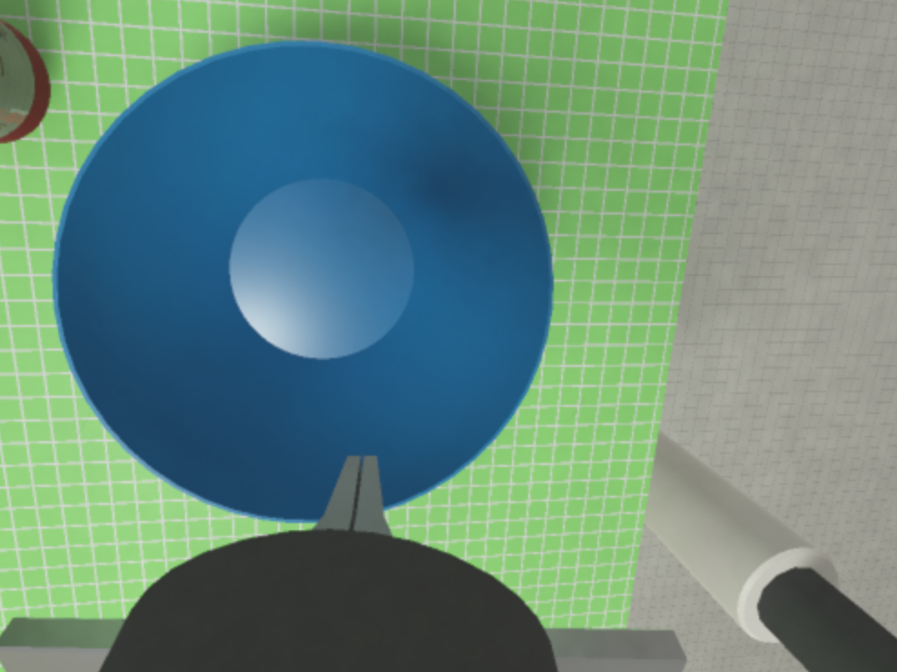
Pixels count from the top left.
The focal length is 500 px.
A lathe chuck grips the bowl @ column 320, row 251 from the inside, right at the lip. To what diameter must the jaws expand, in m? About 0.21 m
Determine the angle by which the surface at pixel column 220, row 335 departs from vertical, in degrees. About 34 degrees
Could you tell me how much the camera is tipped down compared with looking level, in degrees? About 69 degrees
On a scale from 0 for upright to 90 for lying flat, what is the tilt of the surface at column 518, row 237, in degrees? About 20 degrees
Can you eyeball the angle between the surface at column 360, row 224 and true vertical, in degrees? About 90 degrees
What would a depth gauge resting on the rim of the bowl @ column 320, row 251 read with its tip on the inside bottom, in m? About 0.09 m
